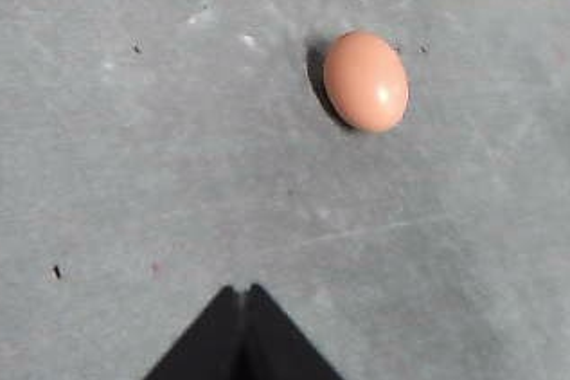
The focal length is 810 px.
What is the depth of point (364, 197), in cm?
43.5
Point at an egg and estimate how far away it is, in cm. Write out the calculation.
Position in the image: (365, 78)
Opposite edges: (353, 31), (378, 132)
Span in pixels = sqrt((378 - 353)^2 + (132 - 31)^2) = 104 px
True span: about 5.8 cm
Depth = focal length * true span / span in pixels = 810 * 5.8 / 104 = 45.2 cm
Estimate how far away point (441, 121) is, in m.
0.504
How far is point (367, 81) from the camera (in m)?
0.438
